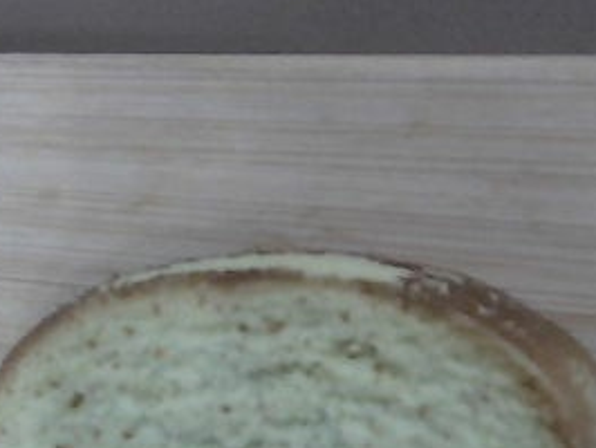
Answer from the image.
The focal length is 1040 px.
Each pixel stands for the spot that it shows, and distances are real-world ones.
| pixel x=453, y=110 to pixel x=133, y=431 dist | 2.8 in |
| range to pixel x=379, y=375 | 5.8 in |
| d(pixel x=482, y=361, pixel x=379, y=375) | 0.6 in |
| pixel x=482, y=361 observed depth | 5.5 in |
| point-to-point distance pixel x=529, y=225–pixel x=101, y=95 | 3.1 in |
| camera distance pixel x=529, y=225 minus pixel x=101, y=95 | -1.1 in |
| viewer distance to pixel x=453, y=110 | 6.3 in |
